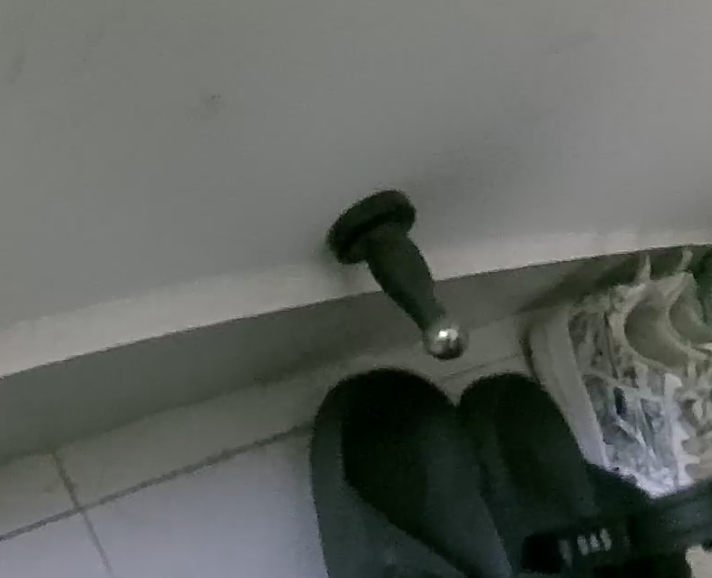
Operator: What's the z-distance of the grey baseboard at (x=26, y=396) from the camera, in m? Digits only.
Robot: 0.228
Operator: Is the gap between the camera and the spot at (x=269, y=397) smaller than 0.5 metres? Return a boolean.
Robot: True
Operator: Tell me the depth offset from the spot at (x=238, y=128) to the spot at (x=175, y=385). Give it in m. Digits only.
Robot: 0.094
